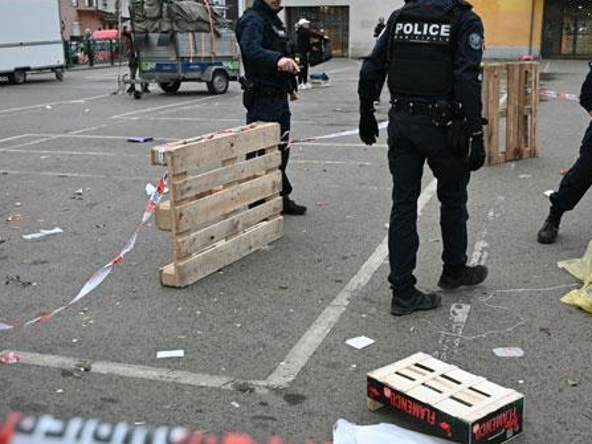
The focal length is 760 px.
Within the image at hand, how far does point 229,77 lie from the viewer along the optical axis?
70.8 feet

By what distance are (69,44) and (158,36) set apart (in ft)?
69.0

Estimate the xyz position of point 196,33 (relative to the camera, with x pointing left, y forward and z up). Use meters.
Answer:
(2.60, 20.37, 4.93)

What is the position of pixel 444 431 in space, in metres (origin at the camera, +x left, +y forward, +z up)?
(-0.67, 3.40, -0.95)

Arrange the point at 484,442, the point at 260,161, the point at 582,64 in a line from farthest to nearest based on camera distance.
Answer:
the point at 582,64, the point at 260,161, the point at 484,442

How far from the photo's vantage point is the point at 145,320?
16.7 ft

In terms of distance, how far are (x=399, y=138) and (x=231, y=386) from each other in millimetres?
2001

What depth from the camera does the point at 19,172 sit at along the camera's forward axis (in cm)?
1041

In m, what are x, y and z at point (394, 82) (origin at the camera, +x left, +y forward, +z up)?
(-0.64, 5.02, 0.91)

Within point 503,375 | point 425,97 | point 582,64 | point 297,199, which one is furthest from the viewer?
point 582,64

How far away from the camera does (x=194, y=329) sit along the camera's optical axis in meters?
4.91

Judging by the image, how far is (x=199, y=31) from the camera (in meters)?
20.4

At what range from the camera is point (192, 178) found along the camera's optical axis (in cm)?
563

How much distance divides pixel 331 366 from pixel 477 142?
1794 mm

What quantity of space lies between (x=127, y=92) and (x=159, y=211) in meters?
17.1

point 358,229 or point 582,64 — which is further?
point 582,64

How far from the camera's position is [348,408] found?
150 inches

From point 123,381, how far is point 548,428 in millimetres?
2252

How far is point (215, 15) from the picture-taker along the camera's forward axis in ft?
70.2

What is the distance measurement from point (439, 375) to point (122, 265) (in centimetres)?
334

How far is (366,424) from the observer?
3.66 m

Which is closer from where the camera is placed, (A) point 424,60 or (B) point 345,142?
(A) point 424,60

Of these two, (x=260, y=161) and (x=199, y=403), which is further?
(x=260, y=161)
